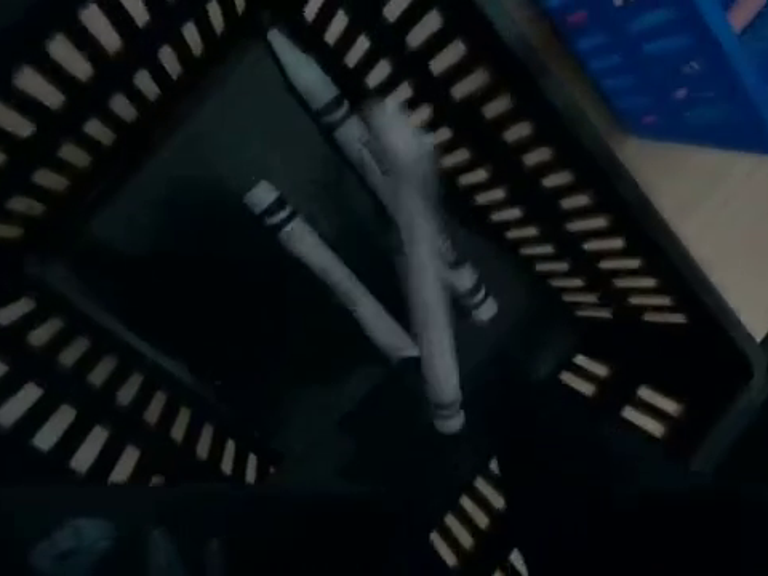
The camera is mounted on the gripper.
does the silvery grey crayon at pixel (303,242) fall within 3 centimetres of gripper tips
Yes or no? No.
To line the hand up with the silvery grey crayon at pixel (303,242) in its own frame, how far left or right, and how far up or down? 3.8 centimetres left / 2.2 centimetres up.
